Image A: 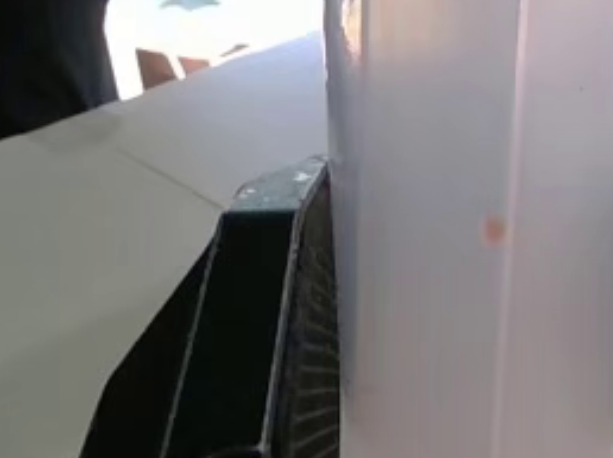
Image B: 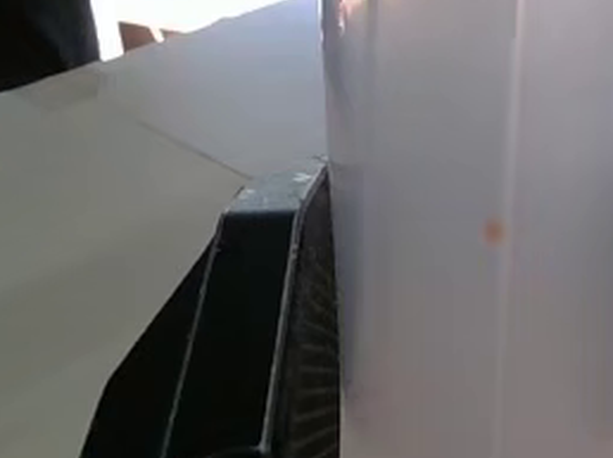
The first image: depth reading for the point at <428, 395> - 8.9 cm
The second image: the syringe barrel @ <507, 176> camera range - 7.6 cm
